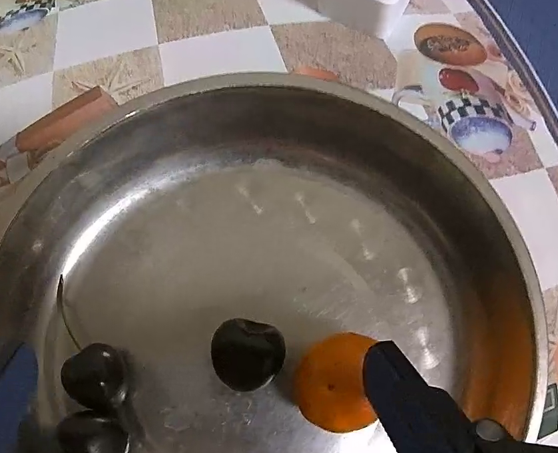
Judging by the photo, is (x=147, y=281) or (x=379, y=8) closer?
(x=147, y=281)

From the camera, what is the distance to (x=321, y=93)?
16.5cm

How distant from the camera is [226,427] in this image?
14.7 cm

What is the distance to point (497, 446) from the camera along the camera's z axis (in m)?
0.067

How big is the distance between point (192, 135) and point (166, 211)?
1.41 inches

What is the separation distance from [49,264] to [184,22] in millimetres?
160

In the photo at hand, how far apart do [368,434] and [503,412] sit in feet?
0.186

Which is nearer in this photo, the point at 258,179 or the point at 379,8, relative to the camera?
the point at 258,179

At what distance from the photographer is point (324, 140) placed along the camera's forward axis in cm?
17.7

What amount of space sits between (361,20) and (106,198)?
173mm

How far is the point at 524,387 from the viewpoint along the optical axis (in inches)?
5.11

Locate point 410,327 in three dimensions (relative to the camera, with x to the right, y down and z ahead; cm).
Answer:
(5.7, 4.2, 16.3)

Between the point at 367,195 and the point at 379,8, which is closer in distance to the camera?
the point at 367,195

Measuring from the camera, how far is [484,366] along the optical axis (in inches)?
5.91

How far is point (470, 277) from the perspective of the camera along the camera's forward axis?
161 mm

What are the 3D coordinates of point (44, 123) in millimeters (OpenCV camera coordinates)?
(-126, -58, 191)

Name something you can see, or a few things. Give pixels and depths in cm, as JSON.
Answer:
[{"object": "white block", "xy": [359, 0], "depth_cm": 20.3}, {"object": "orange", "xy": [333, 382], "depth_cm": 12.8}]

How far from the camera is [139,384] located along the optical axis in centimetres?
15.0
